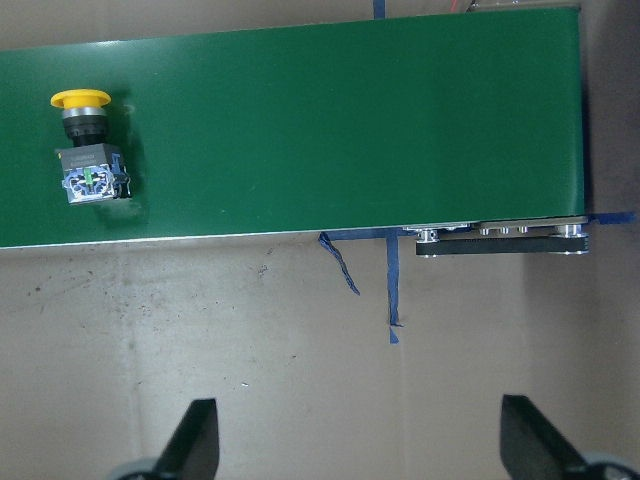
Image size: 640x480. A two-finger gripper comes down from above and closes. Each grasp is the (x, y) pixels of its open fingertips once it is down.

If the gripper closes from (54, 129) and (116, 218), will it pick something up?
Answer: Yes

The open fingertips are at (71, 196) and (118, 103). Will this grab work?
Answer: No

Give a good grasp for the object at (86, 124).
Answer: [[56, 156], [130, 141]]

